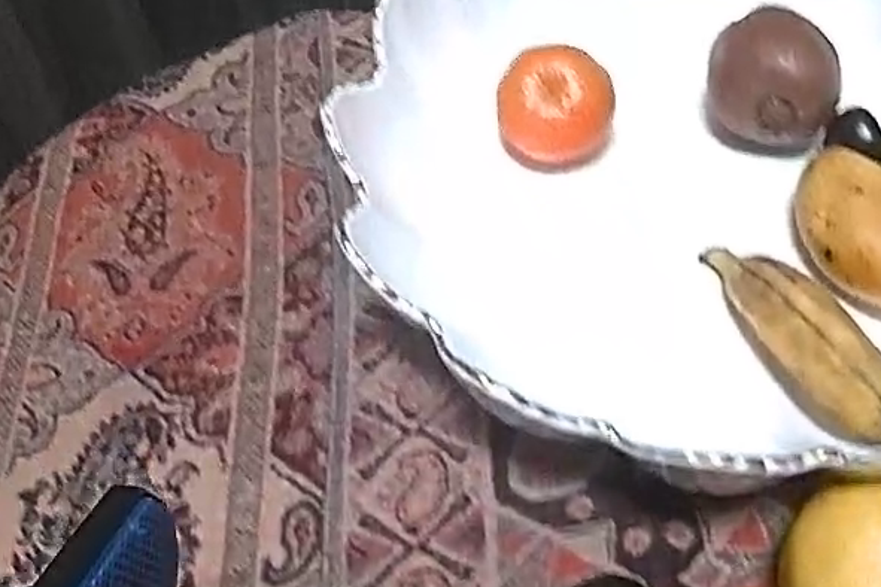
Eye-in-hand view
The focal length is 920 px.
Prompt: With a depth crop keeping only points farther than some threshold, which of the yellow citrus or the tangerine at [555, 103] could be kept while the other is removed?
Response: The tangerine

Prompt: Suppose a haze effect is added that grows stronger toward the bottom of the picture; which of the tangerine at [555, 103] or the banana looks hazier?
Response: The banana

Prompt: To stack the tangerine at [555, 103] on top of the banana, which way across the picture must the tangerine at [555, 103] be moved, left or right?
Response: Right

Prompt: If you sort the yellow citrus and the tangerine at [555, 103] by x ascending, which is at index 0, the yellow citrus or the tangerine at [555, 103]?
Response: The tangerine

